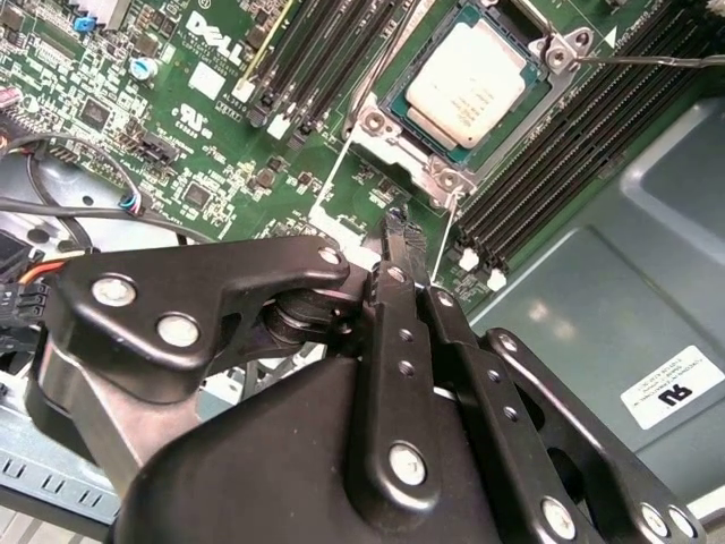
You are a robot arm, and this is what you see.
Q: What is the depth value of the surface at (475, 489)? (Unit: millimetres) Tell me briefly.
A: Relative to the camera, the surface at (475, 489) sits at a depth of 73 millimetres.
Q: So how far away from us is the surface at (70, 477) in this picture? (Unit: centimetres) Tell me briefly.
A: The surface at (70, 477) has a depth from the camera of 21.6 centimetres.
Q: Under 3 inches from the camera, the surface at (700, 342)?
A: No.
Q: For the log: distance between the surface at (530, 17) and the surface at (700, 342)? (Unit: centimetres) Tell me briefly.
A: As the crow flies, the surface at (530, 17) to the surface at (700, 342) is 14.3 centimetres.
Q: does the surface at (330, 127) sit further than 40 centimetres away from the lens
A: No.
